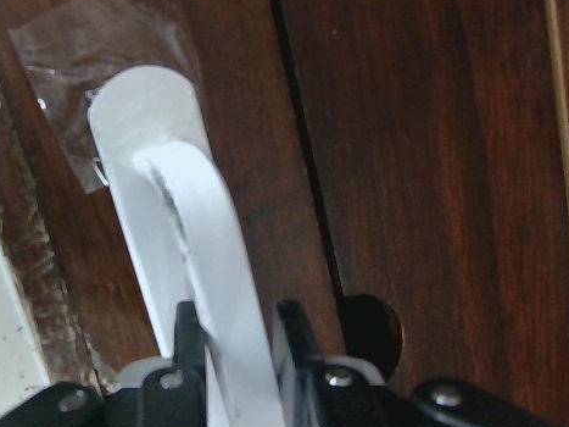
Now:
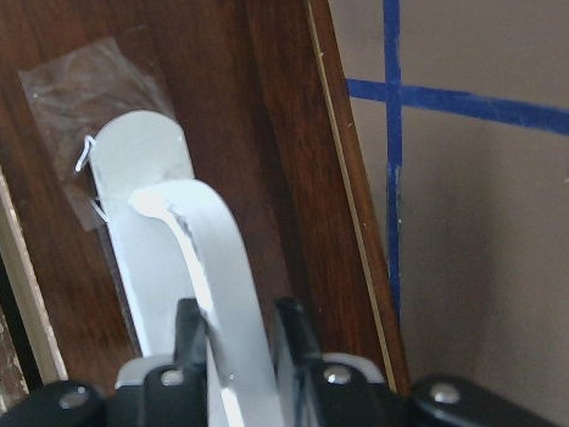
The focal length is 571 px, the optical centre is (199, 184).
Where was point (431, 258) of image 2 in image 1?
out of view
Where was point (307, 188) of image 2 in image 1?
[503, 136]
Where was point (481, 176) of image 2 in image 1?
out of view
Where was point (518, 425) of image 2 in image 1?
on the gripper
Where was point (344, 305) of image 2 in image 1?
[535, 300]
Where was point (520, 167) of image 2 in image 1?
out of view
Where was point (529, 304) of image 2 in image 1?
out of view
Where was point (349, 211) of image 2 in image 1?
[556, 170]
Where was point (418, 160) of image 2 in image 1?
out of view
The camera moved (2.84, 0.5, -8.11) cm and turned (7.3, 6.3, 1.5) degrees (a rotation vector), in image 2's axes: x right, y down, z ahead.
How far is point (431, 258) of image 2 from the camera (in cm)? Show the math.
Match in image 1: out of view, so can't triangulate
Estimated depth ~ 28.4 cm
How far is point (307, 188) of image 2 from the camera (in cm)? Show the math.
Match in image 1: (503, 136)
Lens distortion: small
Corrected for the turn = (503, 136) rotated by (-7.3, -6.3, -1.5) degrees = (425, 203)
Shift in x = 425 - 307 = 118 px
Pixels from centre = 425 - 199 = 226 px
Depth = (focal length * move right - pixels from centre * move ahead) / shift = (571 * 2.84 - 226 * (-8.11)) / 118 = (1621.64 - (-1832.86)) / 118 = 3454.5 / 118 = 29.3 cm
